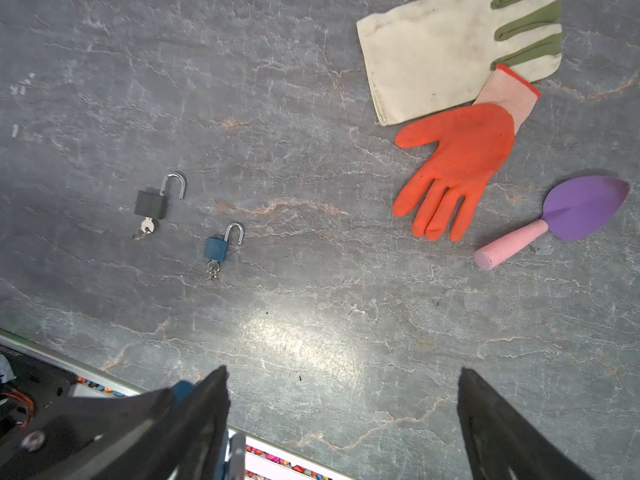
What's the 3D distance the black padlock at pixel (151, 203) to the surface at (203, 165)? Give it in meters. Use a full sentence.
From the black padlock at pixel (151, 203) to the surface at (203, 165) it is 0.078 m.

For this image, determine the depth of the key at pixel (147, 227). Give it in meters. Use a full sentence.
Relative to the camera, the key at pixel (147, 227) sits at a depth of 0.362 m.

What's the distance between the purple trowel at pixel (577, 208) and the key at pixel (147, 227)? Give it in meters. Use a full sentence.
The straight-line distance between the purple trowel at pixel (577, 208) and the key at pixel (147, 227) is 0.550 m.

